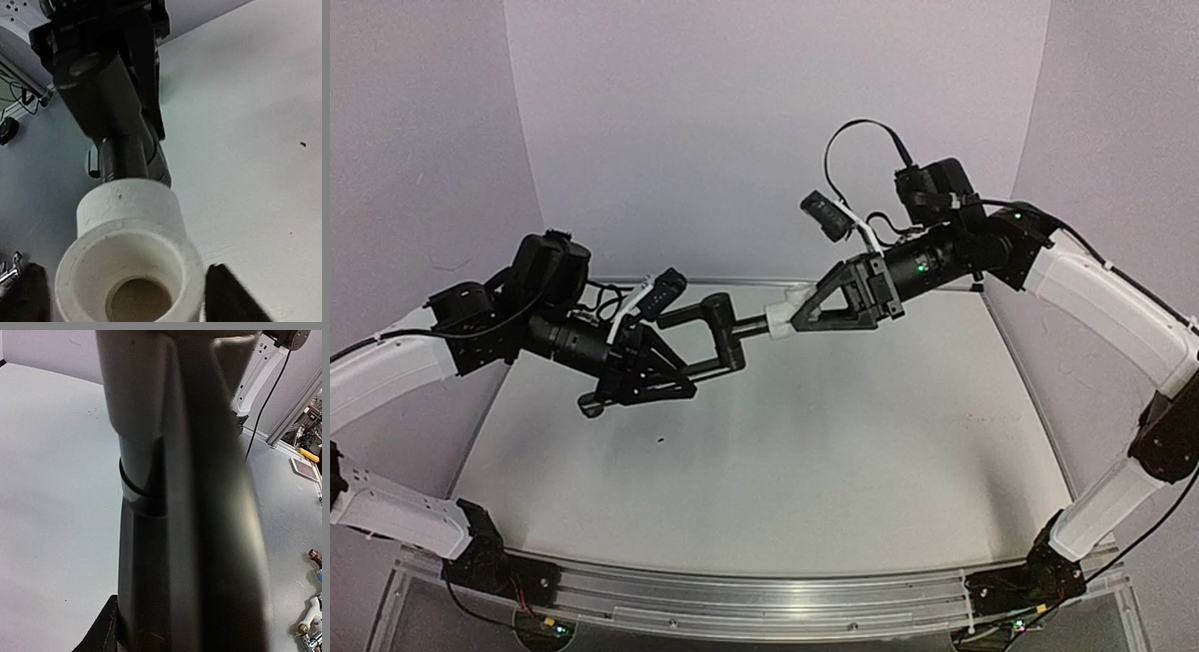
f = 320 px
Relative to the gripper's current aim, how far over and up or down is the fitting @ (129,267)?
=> It needs 0.4 cm to the left and 0.7 cm up.
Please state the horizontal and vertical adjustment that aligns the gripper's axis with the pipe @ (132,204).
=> Move the gripper 0.3 cm to the left and 2.2 cm up.
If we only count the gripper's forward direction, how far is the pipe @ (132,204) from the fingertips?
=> Close to 1.2 cm.
